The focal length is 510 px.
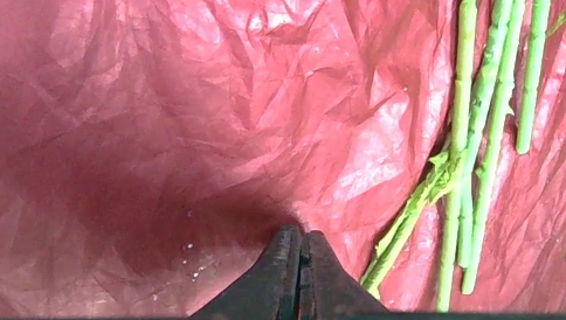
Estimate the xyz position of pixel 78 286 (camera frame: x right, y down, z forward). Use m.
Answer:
(-0.049, 0.031, 0.123)

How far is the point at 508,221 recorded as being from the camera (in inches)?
8.36

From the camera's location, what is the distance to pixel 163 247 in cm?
13.1

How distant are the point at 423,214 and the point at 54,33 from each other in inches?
5.16

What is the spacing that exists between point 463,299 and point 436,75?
4.45 inches

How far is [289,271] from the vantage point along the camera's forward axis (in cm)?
10.6

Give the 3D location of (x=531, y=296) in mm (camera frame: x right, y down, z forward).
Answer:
(129, 71, 253)

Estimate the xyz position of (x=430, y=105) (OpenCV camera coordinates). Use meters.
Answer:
(0.047, -0.017, 0.160)

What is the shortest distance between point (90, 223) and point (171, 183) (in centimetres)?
2.0

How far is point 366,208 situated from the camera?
0.530 ft

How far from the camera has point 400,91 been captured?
0.495ft

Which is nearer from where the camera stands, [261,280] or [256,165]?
[261,280]

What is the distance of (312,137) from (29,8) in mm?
74

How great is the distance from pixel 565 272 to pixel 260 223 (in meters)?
0.21

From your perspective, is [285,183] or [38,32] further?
[285,183]

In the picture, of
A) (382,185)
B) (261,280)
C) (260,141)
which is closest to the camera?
(261,280)

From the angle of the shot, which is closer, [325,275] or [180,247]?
[325,275]

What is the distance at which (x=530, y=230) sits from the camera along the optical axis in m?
0.23

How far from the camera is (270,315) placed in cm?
7.9

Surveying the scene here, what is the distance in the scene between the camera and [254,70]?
12.1cm

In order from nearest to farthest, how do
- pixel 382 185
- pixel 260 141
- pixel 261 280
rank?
1. pixel 261 280
2. pixel 260 141
3. pixel 382 185

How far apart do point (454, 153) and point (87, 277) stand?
12.1cm

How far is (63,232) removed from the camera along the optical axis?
0.12 m
